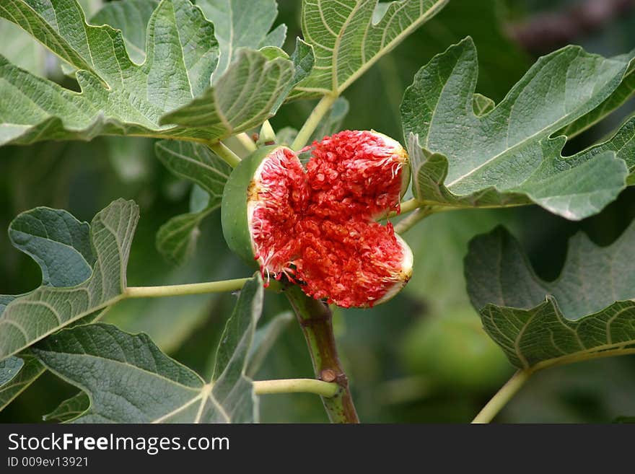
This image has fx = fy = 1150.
To grasp the green stem at [323, 353], what opening width is needed? Reply in plain English. It's about 0.8 cm across.
depth of the green stem at [323, 353]
Reply in plain English. Around 36.8 cm.
Along the viewing direction, how far away is the green leaf at [156, 373]? Reply in plain English. Looks like 35.7 cm.
